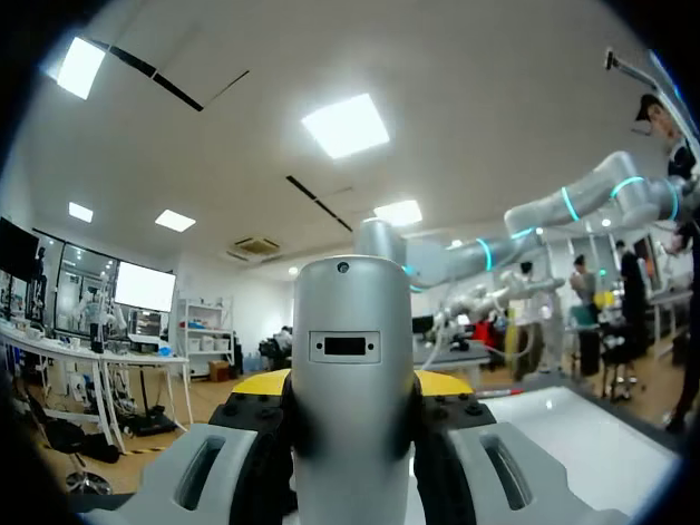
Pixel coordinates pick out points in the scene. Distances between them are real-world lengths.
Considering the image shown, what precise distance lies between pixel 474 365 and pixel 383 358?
4.974 feet

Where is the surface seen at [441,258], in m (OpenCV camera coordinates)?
(0.200, -0.011, 0.488)

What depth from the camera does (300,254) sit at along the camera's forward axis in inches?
188.01

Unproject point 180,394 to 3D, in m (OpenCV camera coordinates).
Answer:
(-2.421, 1.814, 2.292)

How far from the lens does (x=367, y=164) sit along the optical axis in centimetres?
239.9

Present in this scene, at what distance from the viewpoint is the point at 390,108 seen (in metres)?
1.68

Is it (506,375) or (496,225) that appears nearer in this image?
(506,375)

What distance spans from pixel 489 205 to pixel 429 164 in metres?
1.45

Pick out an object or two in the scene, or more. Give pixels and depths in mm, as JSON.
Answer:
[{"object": "probe", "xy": [353, 352], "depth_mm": 76}]

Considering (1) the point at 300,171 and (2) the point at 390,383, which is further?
(1) the point at 300,171

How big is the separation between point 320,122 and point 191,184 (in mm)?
1806

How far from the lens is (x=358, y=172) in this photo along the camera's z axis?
8.244 feet

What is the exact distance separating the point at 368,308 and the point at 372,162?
2542 mm

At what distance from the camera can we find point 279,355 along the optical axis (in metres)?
4.70

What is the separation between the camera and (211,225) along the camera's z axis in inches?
129.54

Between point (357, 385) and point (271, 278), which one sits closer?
point (357, 385)

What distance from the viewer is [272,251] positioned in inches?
178.88

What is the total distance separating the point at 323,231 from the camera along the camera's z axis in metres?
3.90
